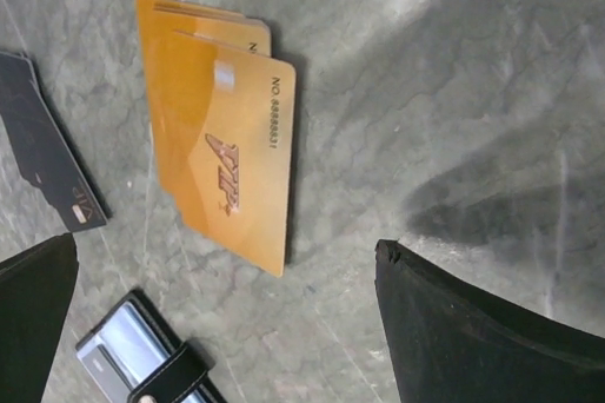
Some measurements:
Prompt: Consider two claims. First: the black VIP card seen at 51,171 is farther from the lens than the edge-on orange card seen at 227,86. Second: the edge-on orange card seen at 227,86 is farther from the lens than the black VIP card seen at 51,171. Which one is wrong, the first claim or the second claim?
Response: the second claim

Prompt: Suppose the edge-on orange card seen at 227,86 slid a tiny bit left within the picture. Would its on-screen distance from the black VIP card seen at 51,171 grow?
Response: no

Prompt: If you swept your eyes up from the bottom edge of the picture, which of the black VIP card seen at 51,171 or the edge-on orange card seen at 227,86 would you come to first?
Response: the black VIP card

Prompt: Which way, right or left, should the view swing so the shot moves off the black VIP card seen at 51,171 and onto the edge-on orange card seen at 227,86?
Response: right

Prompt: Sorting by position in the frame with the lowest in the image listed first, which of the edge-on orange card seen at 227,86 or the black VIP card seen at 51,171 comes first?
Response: the black VIP card

